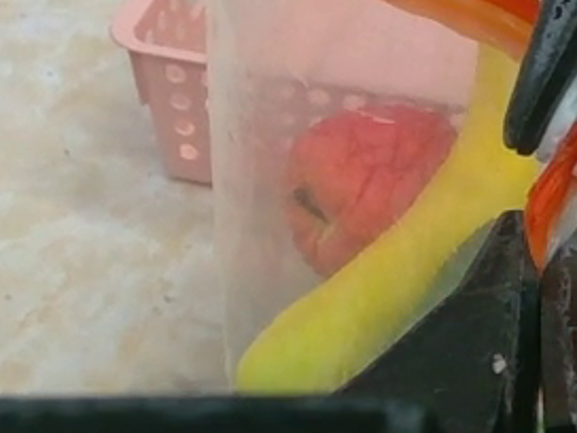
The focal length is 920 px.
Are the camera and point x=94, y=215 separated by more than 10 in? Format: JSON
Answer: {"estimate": true}
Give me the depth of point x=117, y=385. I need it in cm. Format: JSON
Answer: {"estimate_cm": 38.3}
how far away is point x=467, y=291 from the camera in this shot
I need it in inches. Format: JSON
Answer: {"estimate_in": 4.3}
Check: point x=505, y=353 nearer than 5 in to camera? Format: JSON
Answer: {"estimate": true}
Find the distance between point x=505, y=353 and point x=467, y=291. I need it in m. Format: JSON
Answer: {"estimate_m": 0.020}
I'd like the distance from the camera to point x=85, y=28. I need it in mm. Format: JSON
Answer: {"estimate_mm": 533}
